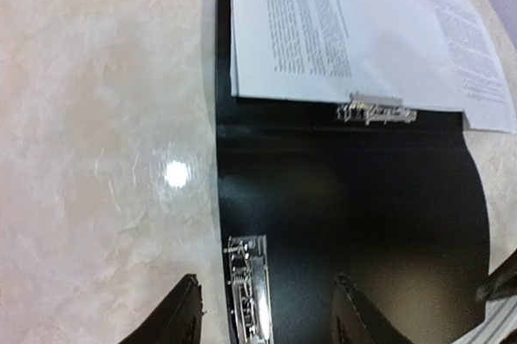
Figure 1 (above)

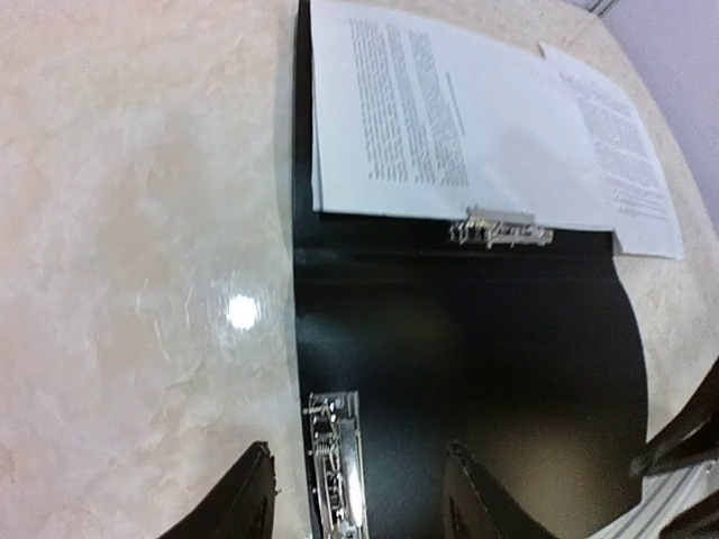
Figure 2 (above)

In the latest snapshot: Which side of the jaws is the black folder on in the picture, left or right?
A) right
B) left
A)

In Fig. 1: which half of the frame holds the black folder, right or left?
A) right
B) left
A)

